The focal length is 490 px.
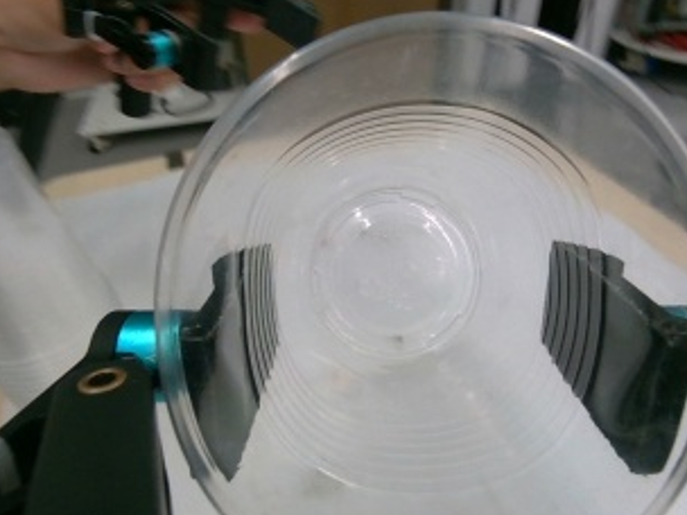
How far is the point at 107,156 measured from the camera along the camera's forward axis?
1.976m

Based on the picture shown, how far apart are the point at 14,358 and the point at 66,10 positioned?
0.534ft

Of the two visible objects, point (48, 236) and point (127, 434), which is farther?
point (48, 236)

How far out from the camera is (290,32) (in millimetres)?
294

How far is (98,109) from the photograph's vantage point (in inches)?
87.08

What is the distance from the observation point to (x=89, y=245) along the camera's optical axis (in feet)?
1.484

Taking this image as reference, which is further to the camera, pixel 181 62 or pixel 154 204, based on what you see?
pixel 154 204

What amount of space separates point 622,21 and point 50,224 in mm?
2949

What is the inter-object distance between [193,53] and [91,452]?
20.9 cm

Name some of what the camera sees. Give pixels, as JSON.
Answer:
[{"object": "clear plastic cup", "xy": [446, 267]}]

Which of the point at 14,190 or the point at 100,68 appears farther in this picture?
the point at 100,68

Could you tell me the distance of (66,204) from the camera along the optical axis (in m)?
0.509

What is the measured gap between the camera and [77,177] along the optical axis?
1.849ft

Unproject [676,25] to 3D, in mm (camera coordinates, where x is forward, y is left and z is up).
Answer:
(2243, -1570, 1091)

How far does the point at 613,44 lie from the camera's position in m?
2.443

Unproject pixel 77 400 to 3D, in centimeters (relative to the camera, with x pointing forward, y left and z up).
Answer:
(6.4, 3.4, -1.8)

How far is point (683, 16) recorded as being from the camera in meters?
2.280

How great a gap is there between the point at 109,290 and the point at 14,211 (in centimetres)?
7.0
